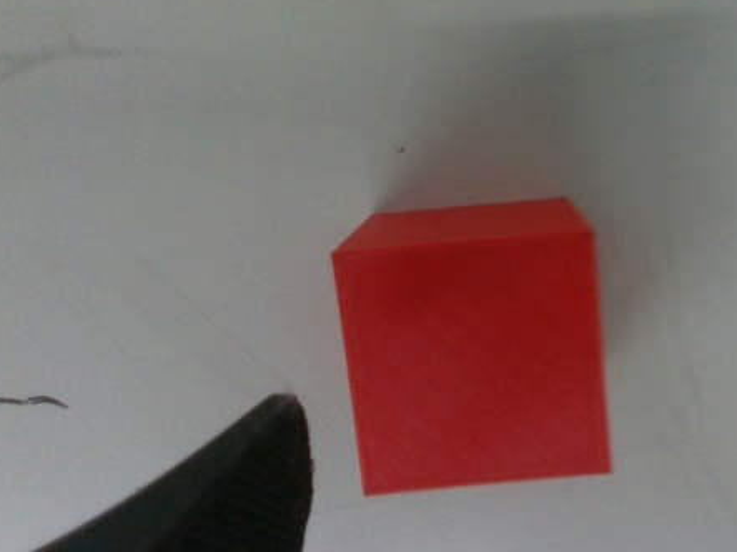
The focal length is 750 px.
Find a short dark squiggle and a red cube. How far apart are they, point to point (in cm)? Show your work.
Short dark squiggle: at (2, 401), depth ~ 18.7 cm
Red cube: at (468, 345), depth ~ 14.0 cm
Offset across the image ~ 11.8 cm
Depth offset = 18.7 - 14.0 = 4.7 cm
Distance = sqrt(offset across the image**2 + depth offset**2) = sqrt(11.8**2 + 4.7**2) = 12.7 cm
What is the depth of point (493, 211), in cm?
17.1
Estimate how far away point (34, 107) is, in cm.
17.5
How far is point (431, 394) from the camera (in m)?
0.141
